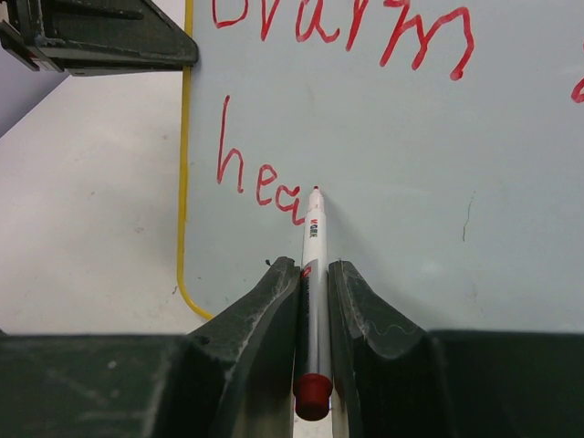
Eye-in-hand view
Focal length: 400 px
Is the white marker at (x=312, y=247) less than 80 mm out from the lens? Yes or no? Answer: No.
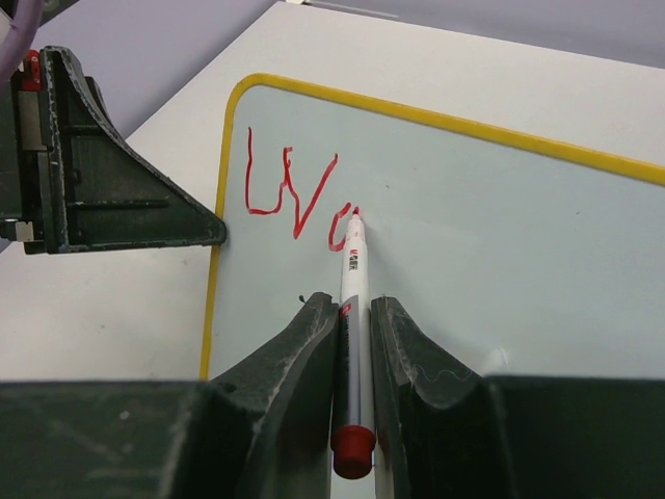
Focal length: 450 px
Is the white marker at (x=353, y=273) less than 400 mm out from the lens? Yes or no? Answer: Yes.
